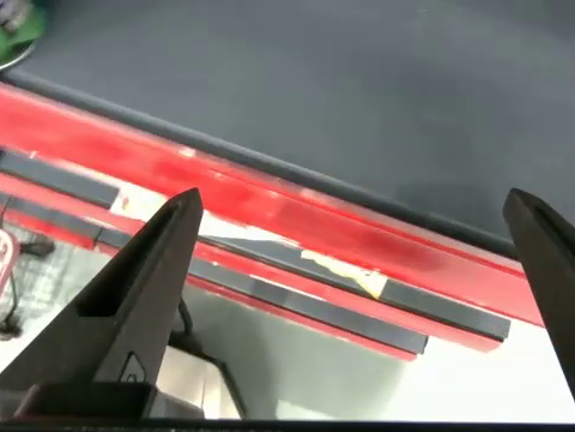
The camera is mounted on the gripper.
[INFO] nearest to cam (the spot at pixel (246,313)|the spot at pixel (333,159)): the spot at pixel (333,159)
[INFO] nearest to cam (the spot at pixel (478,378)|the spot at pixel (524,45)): the spot at pixel (524,45)
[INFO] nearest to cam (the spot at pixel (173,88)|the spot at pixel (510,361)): the spot at pixel (173,88)
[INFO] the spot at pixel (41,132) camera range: 234 mm
